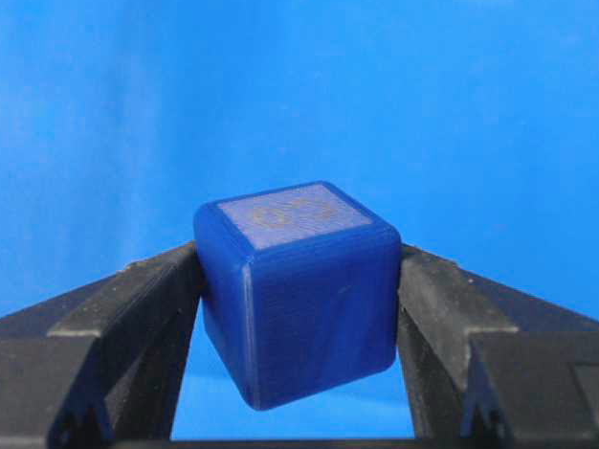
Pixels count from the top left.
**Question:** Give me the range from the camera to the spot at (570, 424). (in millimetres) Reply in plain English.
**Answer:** 78 millimeters or so.

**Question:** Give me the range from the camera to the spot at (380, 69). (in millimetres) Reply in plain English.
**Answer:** 331 millimeters or so.

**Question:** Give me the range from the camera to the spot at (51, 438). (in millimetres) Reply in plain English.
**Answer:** 77 millimeters or so.

